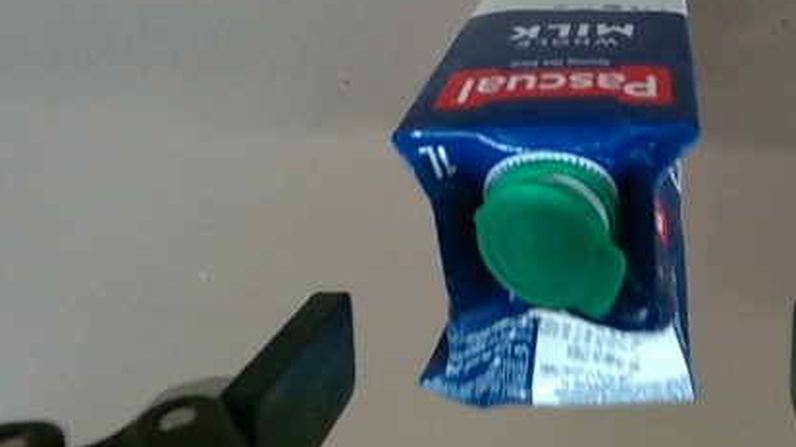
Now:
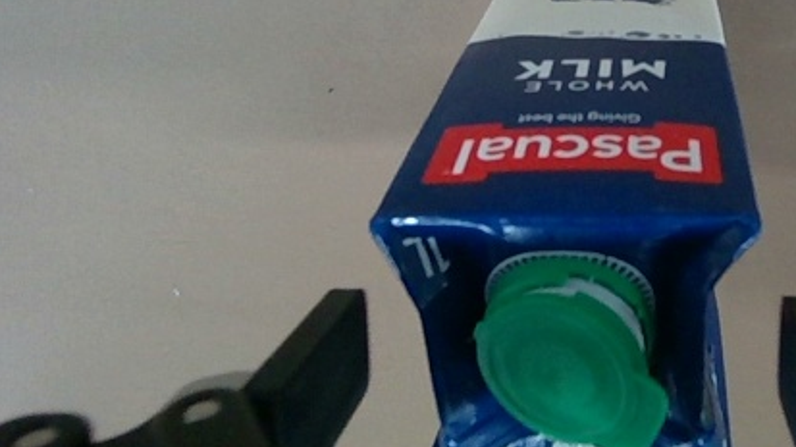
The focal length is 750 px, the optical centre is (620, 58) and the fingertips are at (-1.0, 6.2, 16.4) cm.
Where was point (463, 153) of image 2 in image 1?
[466, 88]
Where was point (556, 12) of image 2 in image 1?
out of view
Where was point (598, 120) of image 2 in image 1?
[575, 64]
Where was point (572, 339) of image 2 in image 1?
[551, 216]
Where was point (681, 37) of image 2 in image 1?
[649, 9]
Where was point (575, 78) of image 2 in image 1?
[558, 37]
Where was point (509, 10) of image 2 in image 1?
out of view
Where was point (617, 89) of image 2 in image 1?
[592, 44]
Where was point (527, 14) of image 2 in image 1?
out of view
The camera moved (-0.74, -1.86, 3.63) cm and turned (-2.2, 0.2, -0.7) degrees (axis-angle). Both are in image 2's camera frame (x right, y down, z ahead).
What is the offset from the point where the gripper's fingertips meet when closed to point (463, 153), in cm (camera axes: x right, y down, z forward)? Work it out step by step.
Same point in image 1: (466, 88)
Lens distortion: small
Corrected for the turn = (466, 88) rotated by (2.2, -0.2, 0.7) degrees = (463, 57)
Disparity in y = 57 - 153 = -96 px
Pixels from centre = 57 - 58 = -1 px
Depth = (focal length × move down - pixels from centre × move ahead) / disparity = (750 × (-1.86) - (-1) × 3.63) / (-96) = (-1395 - (-3.63)) / (-96) = -1391.37 / (-96) = 14.5 cm
Right of the camera = (x - centre x) × depth / focal length = (463 - 620) × 14.5 / 750 = -3.0 cm
Down from the camera = (y - centre y) × depth / focal length = (153 - 58) × 14.5 / 750 = 1.8 cm
Offset = (right, down, depth) - fingertips = (-3.0, 1.8, 14.5) - (-1.0, 6.2, 16.4) = (-2.0, -4.4, -1.9) cm
Between the fingers? no
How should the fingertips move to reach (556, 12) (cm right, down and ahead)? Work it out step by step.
Same point in image 1: out of view, so can't triangulate
Depth by eye ≈ 21.4 cm
Right of the camera = (x - centre x) × depth / focal length = (556 - 620) × 21.4 / 750 = -1.8 cm
Down from the camera = (y - centre y) × depth / focal length = (12 - 58) × 21.4 / 750 = -1.3 cm
Offset = (right, down, depth) - fingertips = (-1.8, -1.3, 21.4) - (-1.0, 6.2, 16.4) = (-0.8, -7.5, 5.0) cm
Between the fingers? no
